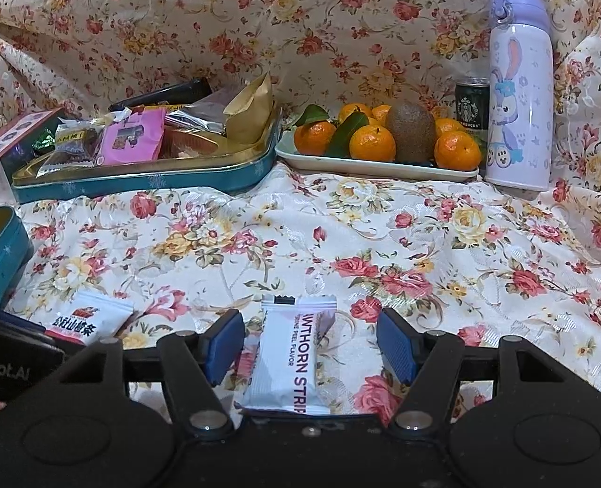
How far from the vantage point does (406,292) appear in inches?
7.06

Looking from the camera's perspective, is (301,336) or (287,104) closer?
(301,336)

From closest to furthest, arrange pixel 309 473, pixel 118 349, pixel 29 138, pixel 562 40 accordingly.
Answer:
pixel 309 473 < pixel 118 349 < pixel 562 40 < pixel 29 138

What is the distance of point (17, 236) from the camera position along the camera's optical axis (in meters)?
0.201

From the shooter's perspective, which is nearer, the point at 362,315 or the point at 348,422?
the point at 348,422

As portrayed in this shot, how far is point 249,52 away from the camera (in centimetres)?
36.7

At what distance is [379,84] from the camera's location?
368 millimetres

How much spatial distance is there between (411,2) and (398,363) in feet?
1.137

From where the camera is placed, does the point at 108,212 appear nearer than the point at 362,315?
No

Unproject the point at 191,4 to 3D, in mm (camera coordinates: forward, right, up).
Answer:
(316, -127, 270)

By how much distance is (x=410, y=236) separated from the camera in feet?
0.725

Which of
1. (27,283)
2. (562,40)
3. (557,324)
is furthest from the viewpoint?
(562,40)

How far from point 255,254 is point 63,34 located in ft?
1.425

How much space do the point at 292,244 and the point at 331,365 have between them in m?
0.093

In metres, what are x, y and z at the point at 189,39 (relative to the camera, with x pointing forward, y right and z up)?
(0.351, -0.135, 0.242)

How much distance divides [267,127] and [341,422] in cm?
29.8

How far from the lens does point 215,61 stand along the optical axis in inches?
14.97

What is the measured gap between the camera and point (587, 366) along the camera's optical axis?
0.118 meters

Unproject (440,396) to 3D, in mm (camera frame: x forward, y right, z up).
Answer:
(63, 29, -32)

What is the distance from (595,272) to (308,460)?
0.786 ft

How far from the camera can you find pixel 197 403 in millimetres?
61

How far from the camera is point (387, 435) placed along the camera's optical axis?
2.11 inches

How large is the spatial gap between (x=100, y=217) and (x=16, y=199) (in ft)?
0.493
